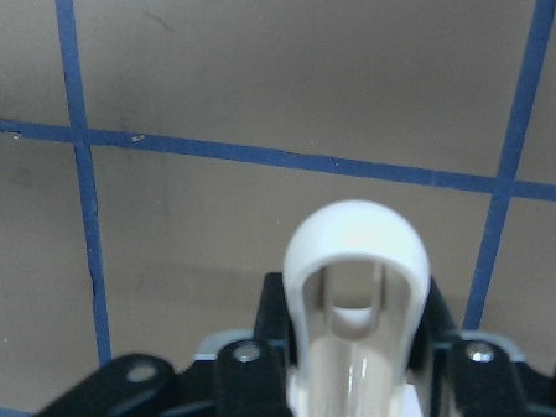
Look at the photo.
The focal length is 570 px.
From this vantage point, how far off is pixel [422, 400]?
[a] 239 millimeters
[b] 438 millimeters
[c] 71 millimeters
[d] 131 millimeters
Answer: [d] 131 millimeters
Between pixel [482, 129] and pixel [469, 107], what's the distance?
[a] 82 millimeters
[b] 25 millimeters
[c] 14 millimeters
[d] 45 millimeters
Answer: [c] 14 millimeters
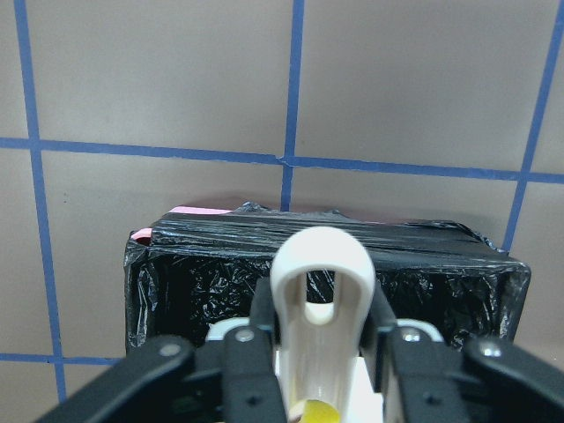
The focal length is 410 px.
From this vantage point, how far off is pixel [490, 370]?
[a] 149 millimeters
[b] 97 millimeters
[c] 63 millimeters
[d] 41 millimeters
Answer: [b] 97 millimeters
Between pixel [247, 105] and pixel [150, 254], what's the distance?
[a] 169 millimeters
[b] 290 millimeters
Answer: [a] 169 millimeters
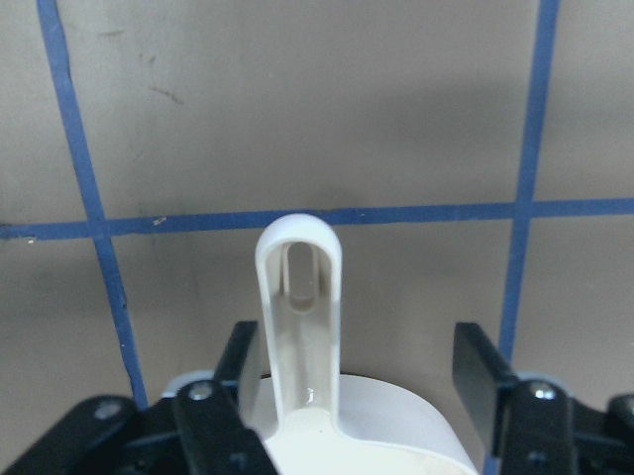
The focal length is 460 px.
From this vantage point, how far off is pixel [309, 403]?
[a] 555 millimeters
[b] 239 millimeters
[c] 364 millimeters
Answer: [b] 239 millimeters
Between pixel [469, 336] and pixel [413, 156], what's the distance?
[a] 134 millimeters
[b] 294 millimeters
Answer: [a] 134 millimeters
